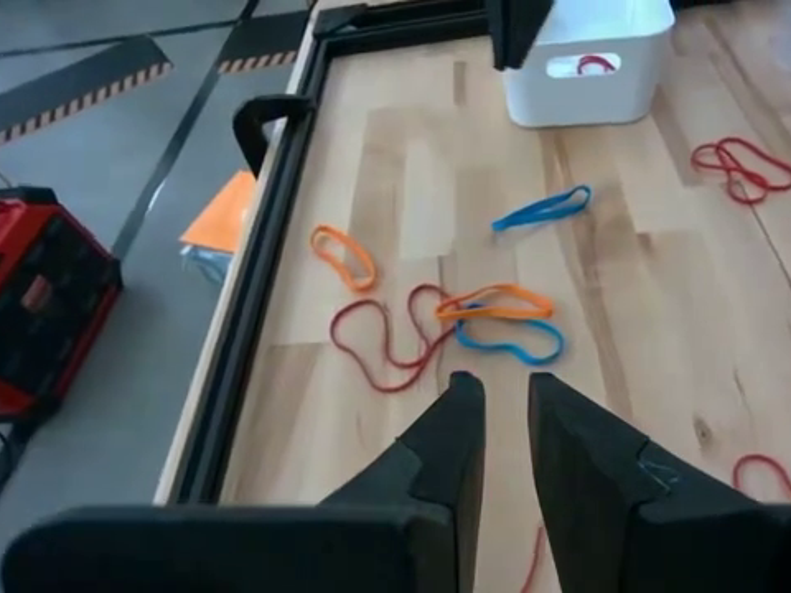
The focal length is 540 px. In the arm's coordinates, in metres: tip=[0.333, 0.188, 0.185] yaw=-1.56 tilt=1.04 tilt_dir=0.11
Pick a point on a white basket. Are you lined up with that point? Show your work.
White basket: at (564, 91)
Going straight down, the gripper lands at: (550, 590)
Error right in the image ≈ 0.055 m
Error up in the image ≈ 0.360 m
Image right, in the arm's axes = (cos(yaw), sin(yaw)) = (cos(-1.56), sin(-1.56)) = (0.011, -1.000)
Image up, in the arm's axes = (-sin(yaw), cos(yaw)) = (1.000, 0.011)
Move = error right × image right + error up × image up = 0.055 × (0.011, -1.000) + 0.360 × (1.000, 0.011) = (0.361, -0.051) m
Goal = tip + move = (0.333, 0.188) + (0.361, -0.051) = (0.694, 0.137) m
Length of the move = √(0.361² + (-0.051)²) = 0.365 m
Lined up (within 0.02 m)? 0.365 ≥ 0.02, so no
